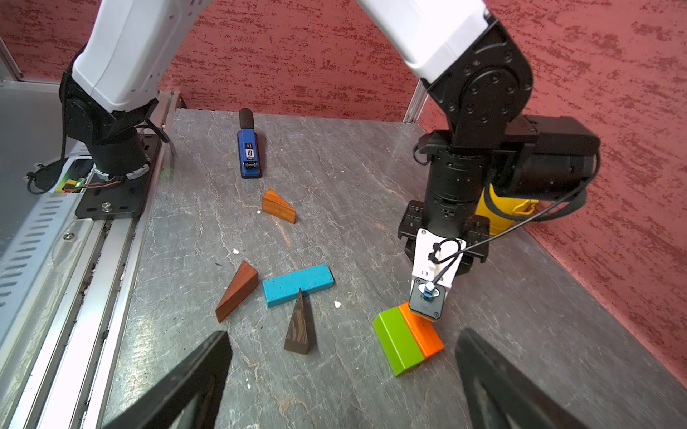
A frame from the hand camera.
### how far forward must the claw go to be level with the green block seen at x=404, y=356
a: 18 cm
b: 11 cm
b

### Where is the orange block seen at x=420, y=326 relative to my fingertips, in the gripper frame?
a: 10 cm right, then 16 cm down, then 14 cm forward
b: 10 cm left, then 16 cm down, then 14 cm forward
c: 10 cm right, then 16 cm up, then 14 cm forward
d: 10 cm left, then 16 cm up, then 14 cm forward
a

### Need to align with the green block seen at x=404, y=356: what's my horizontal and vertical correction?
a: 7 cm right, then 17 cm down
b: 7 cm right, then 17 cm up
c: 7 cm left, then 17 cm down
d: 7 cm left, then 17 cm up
a

